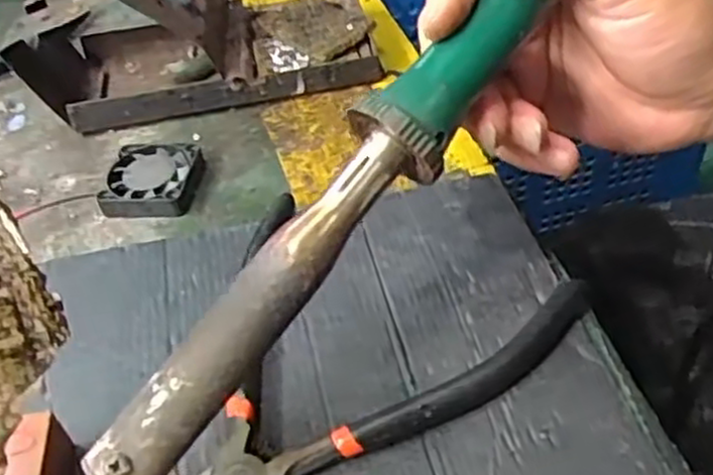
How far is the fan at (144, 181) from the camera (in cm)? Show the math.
Opposite edges: (106, 178), (201, 178)
Physical size: about 4.5 cm
Apparent size = 201 - 106 = 95 px
Focal length: about 780 px
Depth = focal length * physical size / apparent size = 780 * 4.5 / 95 = 36.9 cm
